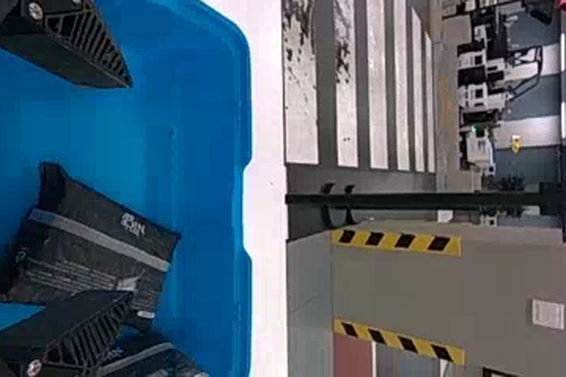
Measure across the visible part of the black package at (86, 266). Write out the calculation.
Real size: about 12.0 cm
Edge pixels: (18, 232), (155, 301)
Size in the image = sqrt((155 - 18)^2 + (301 - 232)^2) = 153 px
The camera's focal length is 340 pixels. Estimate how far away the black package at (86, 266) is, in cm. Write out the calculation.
Depth = focal length * real size / size in the image = 340 * 12.0 / 153 = 26.7 cm
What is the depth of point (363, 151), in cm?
292.2
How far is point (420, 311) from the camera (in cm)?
202.2
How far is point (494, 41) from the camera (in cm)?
615.1
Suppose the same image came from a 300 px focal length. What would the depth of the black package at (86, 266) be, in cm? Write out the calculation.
Depth = focal length * real size / size in the image = 300 * 12.0 / 153 = 23.5 cm
